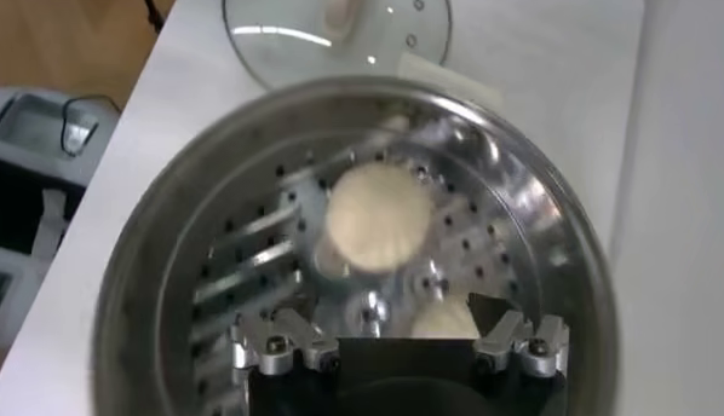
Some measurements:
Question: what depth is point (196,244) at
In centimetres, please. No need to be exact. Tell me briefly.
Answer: The z-distance from the camera to point (196,244) is 28 centimeters.

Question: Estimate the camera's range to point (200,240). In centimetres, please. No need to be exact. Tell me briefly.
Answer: In camera coordinates, point (200,240) has a depth of 28 centimeters.

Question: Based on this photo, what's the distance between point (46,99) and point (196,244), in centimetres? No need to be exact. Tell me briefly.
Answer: The distance of point (46,99) from point (196,244) is about 97 centimeters.

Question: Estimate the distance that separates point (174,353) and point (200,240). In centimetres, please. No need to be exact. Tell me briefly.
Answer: The estimated distance from point (200,240) to point (174,353) is 8 centimeters.

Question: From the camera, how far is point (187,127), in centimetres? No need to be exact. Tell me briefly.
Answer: Measured from the camera, point (187,127) is 45 centimeters away.

